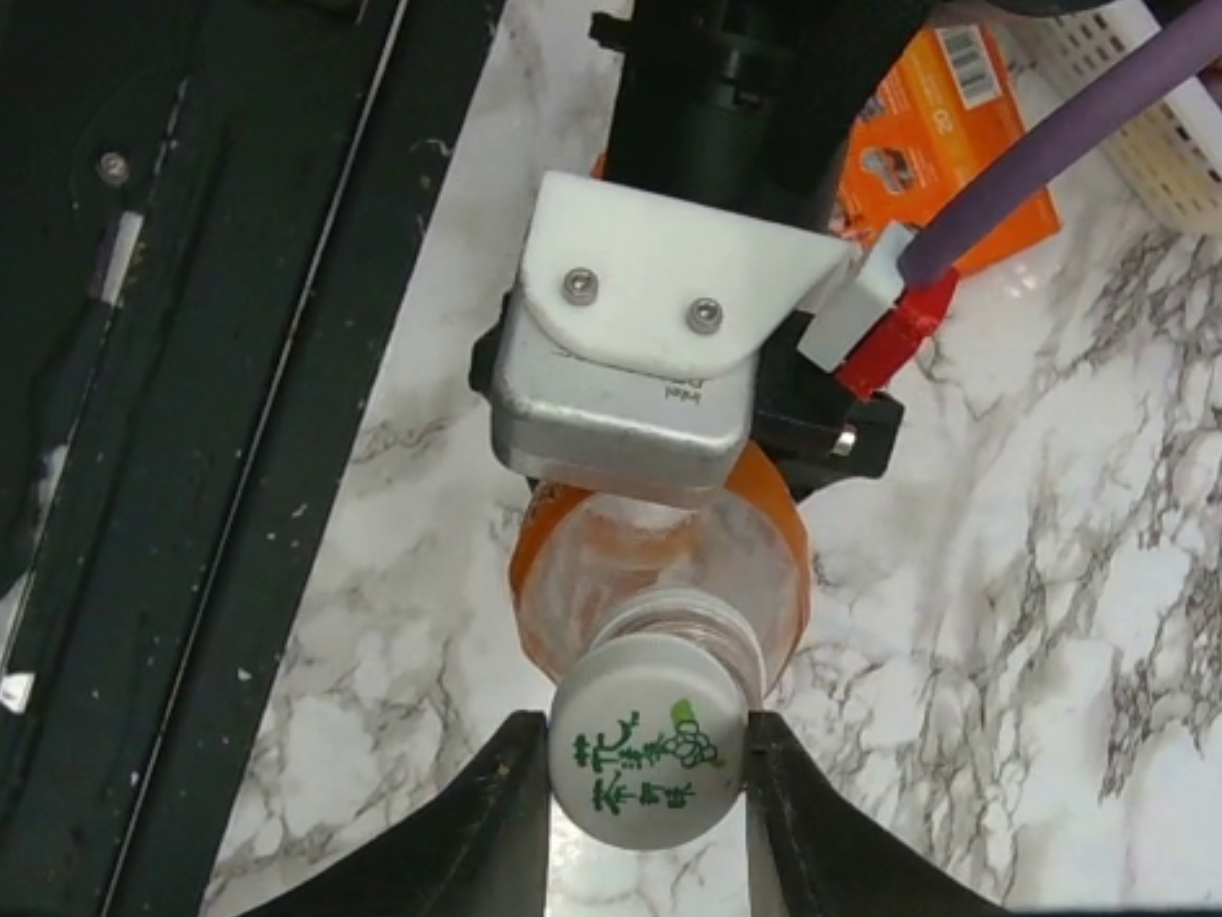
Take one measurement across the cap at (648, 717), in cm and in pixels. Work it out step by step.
Physical span ~ 3.1 cm
Opposite edges: (648, 633), (648, 848)
Span in pixels = 848 - 633 = 215 px
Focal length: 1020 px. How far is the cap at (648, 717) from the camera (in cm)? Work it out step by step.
Distance from the camera = focal length * physical span / span in pixels = 1020 * 3.1 / 215 = 14.7 cm
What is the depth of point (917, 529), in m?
0.461
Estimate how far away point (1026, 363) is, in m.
0.463
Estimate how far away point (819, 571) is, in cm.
45.3
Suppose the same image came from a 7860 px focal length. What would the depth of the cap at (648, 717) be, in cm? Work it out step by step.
Distance from the camera = focal length * physical span / span in pixels = 7860 * 3.1 / 215 = 113.3 cm
